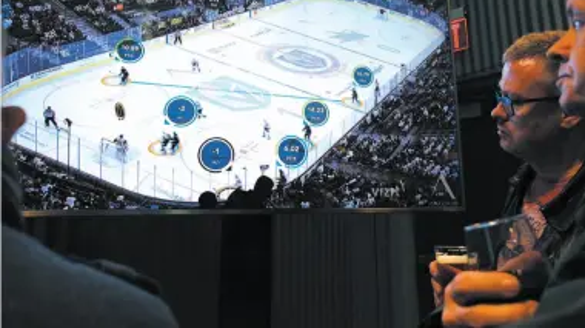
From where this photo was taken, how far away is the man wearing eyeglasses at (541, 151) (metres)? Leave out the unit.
1.233

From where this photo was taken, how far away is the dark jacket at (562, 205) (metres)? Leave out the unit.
0.942

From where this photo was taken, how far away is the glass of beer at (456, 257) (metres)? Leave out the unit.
0.852

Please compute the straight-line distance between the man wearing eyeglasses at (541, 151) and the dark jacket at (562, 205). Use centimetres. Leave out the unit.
30.5

